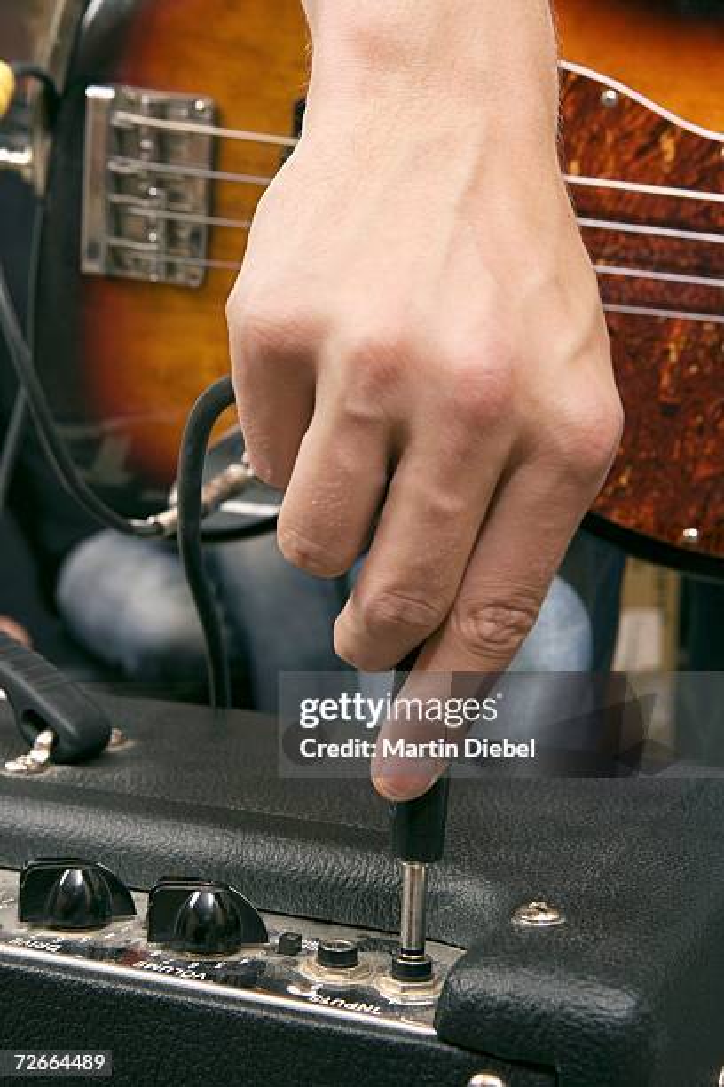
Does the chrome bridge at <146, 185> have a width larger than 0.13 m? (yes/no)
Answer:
No.
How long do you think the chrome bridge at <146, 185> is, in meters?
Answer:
0.082 m.
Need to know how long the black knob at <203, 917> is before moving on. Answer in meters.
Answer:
0.029 m.
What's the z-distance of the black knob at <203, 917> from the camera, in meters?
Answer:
0.649 m.
